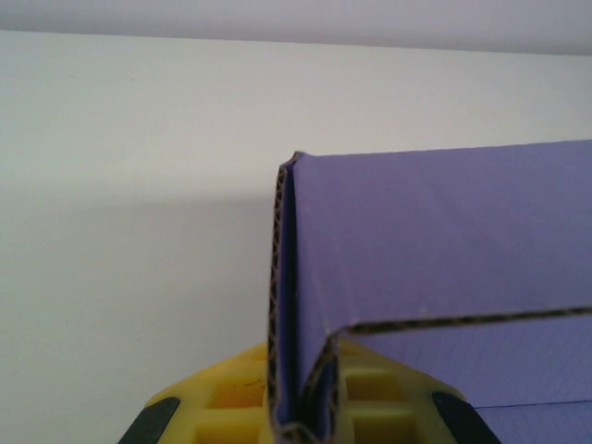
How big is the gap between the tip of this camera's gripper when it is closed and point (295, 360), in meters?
0.01

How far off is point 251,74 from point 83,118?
18.3cm

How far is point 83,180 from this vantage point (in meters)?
0.28

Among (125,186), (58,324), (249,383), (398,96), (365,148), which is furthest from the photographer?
(398,96)

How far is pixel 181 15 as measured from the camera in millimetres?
453

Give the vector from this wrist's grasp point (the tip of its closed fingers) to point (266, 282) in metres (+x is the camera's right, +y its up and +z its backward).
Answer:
(-0.021, -0.008, -0.162)

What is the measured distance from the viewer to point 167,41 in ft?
1.39

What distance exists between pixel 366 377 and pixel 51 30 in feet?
1.68

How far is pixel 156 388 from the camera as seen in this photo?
8.01 inches

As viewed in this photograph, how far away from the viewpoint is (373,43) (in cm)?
53.1

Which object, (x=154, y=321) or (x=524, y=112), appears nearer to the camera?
(x=154, y=321)

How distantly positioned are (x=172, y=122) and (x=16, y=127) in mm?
126

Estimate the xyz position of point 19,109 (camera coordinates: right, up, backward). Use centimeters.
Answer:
(-23.9, 9.8, -31.4)

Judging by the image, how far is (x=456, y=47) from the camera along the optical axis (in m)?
0.56

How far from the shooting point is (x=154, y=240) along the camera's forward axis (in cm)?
26.0

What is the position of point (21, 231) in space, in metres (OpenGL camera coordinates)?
(-0.185, -0.007, -0.245)

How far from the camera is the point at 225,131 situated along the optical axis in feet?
1.13

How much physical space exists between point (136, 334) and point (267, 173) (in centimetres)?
16.8

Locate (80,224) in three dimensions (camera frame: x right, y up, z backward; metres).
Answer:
(-0.152, -0.002, -0.257)

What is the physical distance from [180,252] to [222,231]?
35 millimetres

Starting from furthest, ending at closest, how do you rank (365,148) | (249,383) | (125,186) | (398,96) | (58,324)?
(398,96) → (365,148) → (125,186) → (58,324) → (249,383)

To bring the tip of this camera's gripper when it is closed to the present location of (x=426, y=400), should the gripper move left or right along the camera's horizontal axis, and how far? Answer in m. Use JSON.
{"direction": "right", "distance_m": 0.021}

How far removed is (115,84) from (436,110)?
0.36 metres

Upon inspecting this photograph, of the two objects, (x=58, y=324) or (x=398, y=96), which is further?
(x=398, y=96)

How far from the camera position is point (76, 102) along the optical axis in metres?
0.33

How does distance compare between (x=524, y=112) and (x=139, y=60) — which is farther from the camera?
(x=524, y=112)

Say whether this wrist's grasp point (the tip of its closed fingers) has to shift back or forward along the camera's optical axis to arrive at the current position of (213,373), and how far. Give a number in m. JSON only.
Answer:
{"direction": "back", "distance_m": 0.021}
